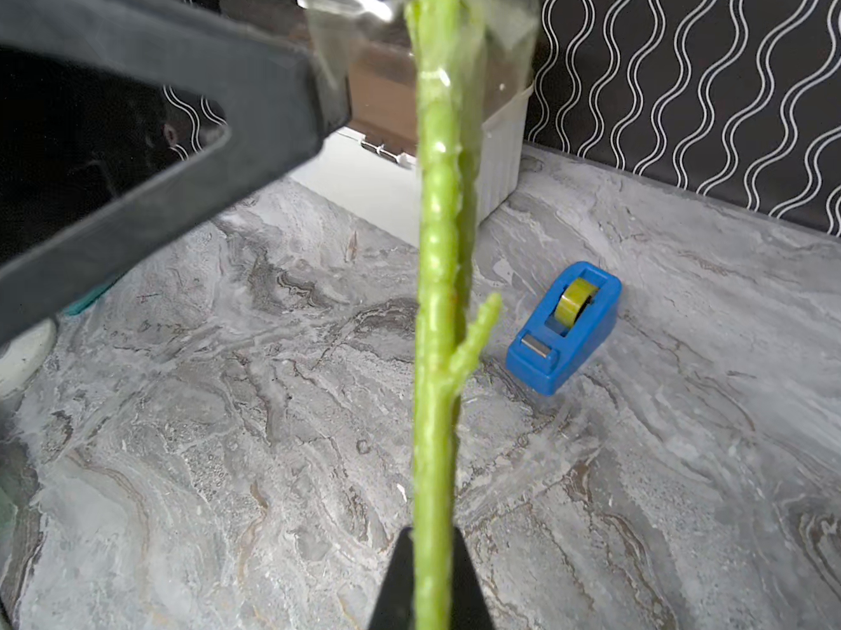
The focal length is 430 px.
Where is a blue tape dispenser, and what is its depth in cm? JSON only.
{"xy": [571, 322], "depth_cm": 38.2}
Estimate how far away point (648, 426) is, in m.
0.358
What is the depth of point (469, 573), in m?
0.079
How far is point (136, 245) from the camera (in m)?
0.074
